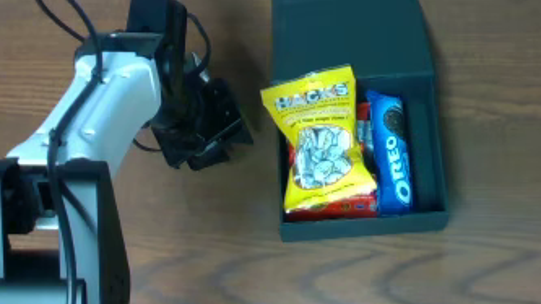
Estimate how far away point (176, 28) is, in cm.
76.2
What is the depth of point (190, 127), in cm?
78.6
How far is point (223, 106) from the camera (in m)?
0.823
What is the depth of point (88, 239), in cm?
47.7
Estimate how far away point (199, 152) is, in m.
0.823
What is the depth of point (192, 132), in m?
0.793
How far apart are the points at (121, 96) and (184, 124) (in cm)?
19.3
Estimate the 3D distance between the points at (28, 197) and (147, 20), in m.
0.283
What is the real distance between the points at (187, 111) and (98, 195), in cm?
30.6
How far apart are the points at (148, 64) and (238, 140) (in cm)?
21.6
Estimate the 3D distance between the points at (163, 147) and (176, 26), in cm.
14.6
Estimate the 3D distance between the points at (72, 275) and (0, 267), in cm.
4.6
